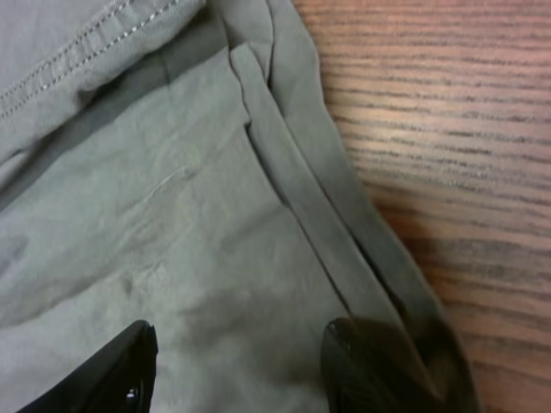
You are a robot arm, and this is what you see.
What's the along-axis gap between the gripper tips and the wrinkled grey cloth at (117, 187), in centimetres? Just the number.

6.7

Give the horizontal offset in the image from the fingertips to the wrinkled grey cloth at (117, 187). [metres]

0.049 to the left

